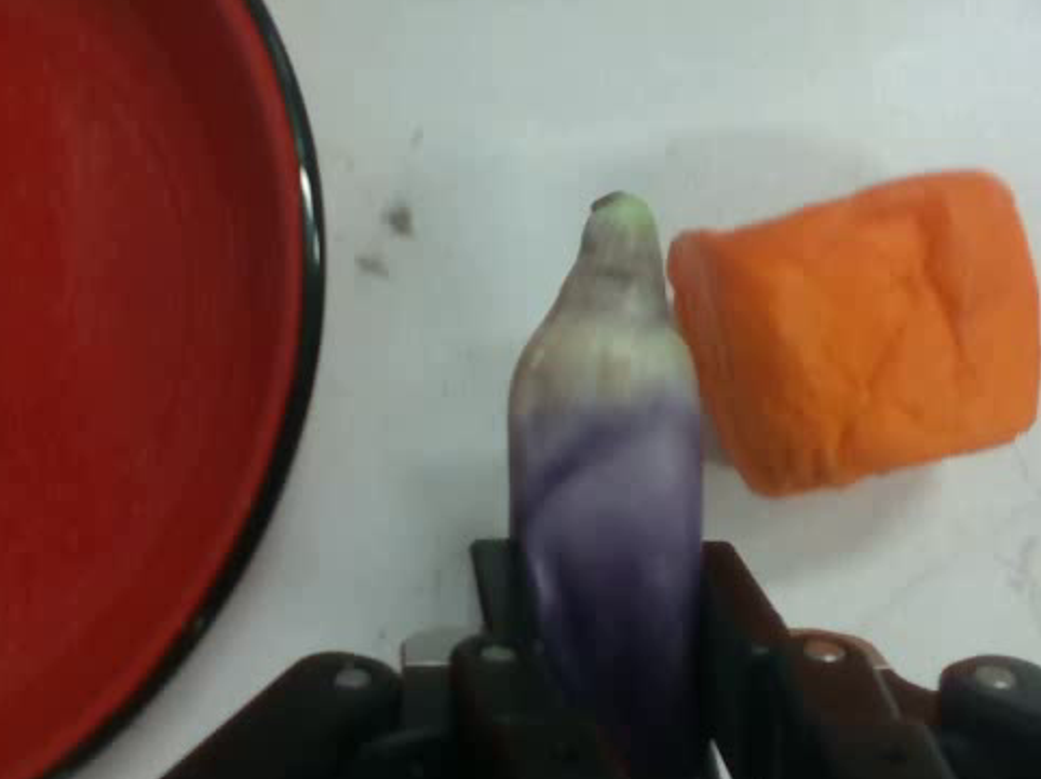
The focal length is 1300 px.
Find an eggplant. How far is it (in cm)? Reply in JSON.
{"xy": [601, 391], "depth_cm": 16.3}
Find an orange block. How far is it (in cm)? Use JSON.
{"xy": [860, 326], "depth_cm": 19.9}
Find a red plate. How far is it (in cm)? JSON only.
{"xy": [11, 223], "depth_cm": 28.4}
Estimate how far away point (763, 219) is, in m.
0.257
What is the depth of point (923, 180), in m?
0.206
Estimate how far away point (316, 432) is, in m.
0.264
